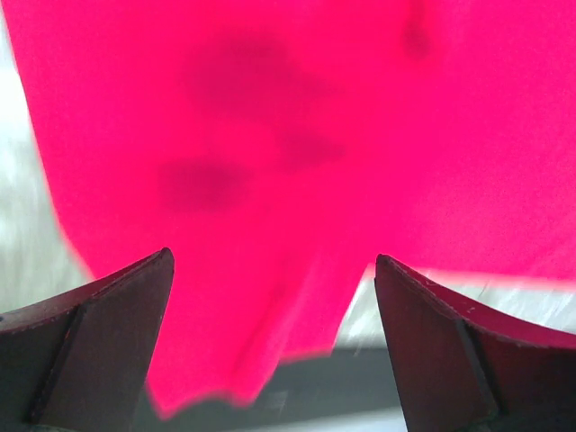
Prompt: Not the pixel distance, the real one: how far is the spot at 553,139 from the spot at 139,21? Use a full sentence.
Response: distance from the spot at 553,139 to the spot at 139,21 is roughly 0.32 m

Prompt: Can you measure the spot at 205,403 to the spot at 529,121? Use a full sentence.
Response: The vector from the spot at 205,403 to the spot at 529,121 has a length of 0.36 m.

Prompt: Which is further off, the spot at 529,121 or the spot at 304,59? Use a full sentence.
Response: Comparing the spot at 529,121 with the spot at 304,59, the object at greater depth is the spot at 529,121.

